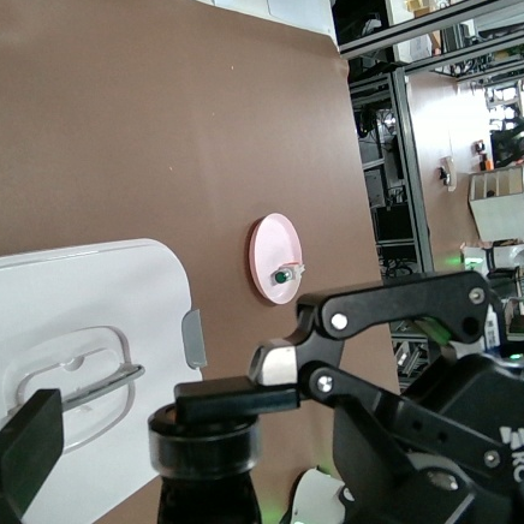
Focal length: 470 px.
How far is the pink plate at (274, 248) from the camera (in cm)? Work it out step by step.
True size: about 18.1 cm
Edges: (276, 214), (276, 303)
Apparent size = 303 - 214 = 89 px
Distance = focal length * true size / apparent size = 470 * 18.1 / 89 = 95.6 cm
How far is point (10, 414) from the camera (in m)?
0.35
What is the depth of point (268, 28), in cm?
103.7
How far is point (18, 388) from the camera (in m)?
0.36
